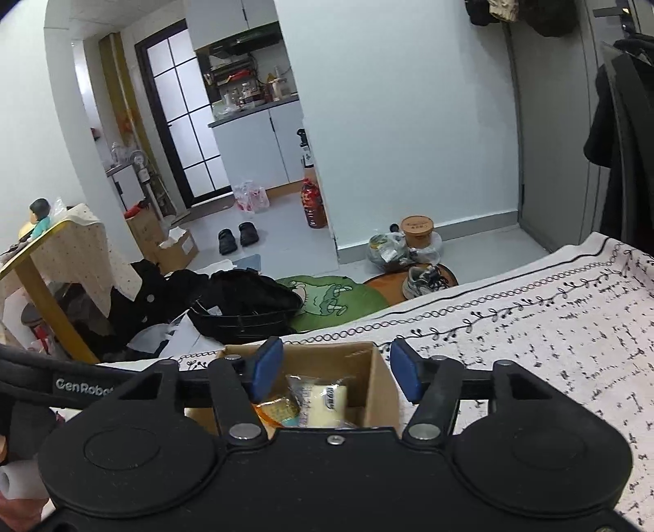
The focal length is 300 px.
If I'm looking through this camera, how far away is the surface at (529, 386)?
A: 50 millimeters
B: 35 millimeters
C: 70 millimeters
C: 70 millimeters
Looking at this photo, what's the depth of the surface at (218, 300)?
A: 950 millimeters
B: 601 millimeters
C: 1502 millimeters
A: 950 millimeters
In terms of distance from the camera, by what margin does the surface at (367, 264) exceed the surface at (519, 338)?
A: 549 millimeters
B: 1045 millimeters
B: 1045 millimeters
